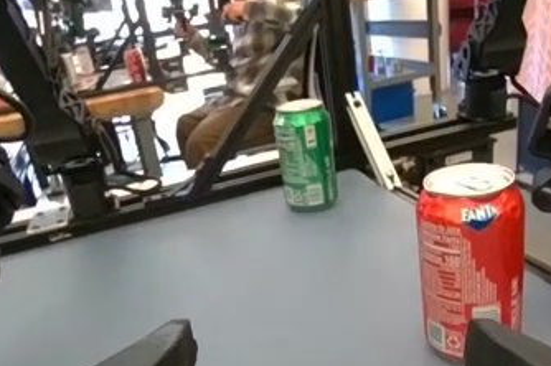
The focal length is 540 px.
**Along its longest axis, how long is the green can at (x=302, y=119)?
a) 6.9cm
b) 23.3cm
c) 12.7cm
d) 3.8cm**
c

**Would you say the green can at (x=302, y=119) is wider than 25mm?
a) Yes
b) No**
a

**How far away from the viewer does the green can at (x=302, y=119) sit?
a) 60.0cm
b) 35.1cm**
a

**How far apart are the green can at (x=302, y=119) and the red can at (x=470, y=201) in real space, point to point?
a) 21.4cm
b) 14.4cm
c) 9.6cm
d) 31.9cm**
d

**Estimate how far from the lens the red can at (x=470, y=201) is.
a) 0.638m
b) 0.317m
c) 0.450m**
b

